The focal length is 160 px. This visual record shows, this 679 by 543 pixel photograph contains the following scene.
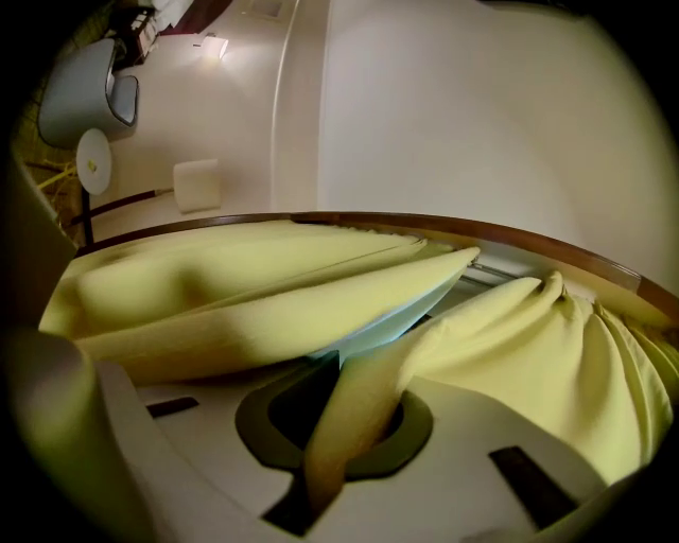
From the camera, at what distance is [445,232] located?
57.7cm

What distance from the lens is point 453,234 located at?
1.882 feet

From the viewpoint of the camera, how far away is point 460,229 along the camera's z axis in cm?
51.9

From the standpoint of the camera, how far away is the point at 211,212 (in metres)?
1.14

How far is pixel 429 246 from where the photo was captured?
64.8 centimetres

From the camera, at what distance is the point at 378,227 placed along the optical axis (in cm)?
82.0

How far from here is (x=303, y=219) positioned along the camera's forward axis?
44.05 inches

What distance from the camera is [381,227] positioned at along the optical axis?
80.5cm
